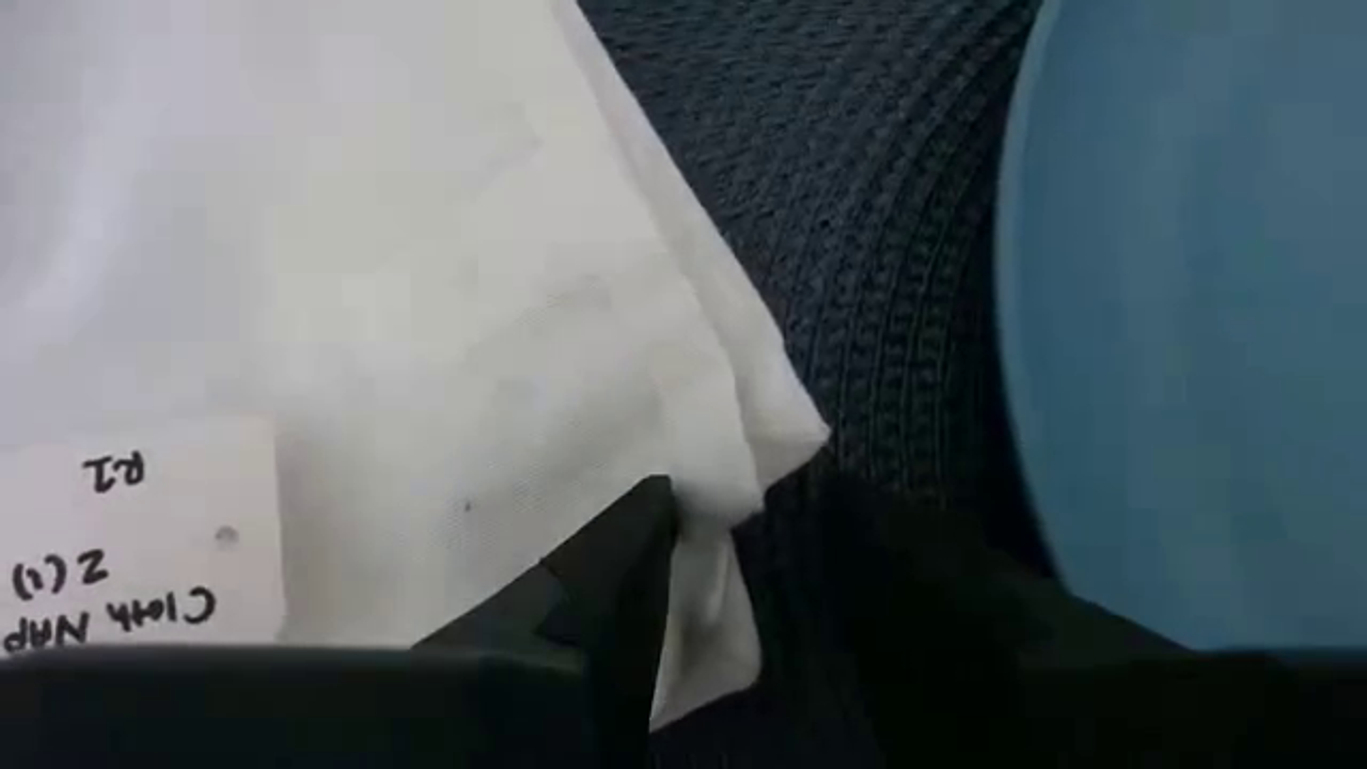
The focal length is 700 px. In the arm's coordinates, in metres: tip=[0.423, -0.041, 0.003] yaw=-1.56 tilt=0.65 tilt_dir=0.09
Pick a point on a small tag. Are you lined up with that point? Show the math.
Small tag: pixel (139, 513)
Spot straight below the gripper: (753, 511)
Gap right in the picture ≈ -0.091 m
Gap up in the picture ≈ -0.001 m
Picture right, in the arm's axes = (cos(yaw), sin(yaw)) = (cos(-1.56), sin(-1.56)) = (0.011, -1.000)
Picture up, in the arm's axes = (-sin(yaw), cos(yaw)) = (1.000, 0.011)
Move = gap right × picture right + gap up × picture up = -0.091 × (0.011, -1.000) + (-0.001) × (1.000, 0.011) = (-0.002, 0.091) m
Goal = tip + move = (0.423, -0.041) + (-0.002, 0.091) = (0.421, 0.050) m
Length of the move = √((-0.002)² + 0.091²) = 0.091 m
Lined up (within 0.02 m)? 0.091 ≥ 0.02, so no
